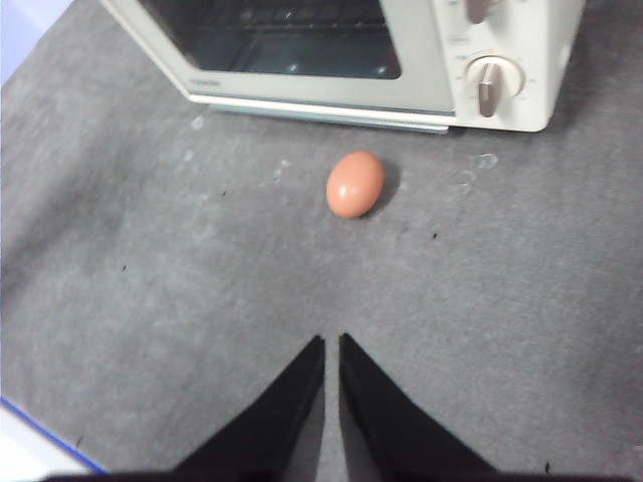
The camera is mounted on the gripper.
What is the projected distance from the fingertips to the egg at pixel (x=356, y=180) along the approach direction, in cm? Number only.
24.3
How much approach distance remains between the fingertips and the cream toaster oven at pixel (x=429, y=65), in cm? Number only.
23.3
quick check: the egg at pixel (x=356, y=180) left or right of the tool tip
right
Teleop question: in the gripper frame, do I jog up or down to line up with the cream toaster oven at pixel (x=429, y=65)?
up
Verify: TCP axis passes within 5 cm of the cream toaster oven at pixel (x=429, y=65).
No.
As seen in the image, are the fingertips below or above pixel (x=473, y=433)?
Above.
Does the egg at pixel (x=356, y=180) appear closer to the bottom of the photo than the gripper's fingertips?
No.
